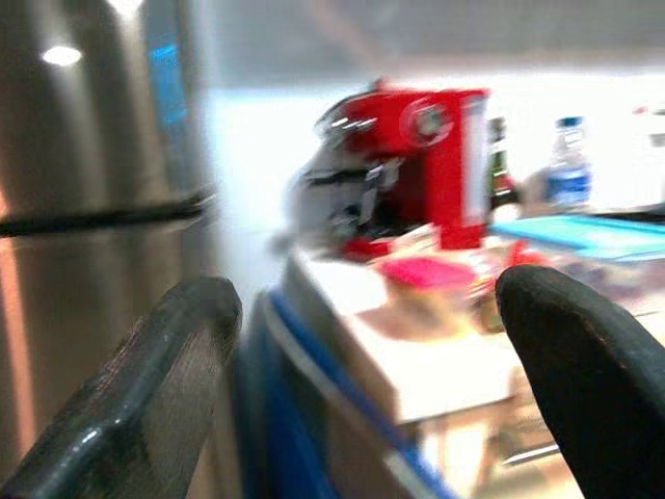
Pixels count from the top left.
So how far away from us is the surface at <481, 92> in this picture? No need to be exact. 66 cm
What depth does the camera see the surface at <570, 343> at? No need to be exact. 7 cm
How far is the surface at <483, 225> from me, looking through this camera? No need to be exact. 70 cm
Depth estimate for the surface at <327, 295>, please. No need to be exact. 54 cm
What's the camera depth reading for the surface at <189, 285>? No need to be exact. 9 cm
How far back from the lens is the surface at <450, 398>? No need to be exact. 32 cm
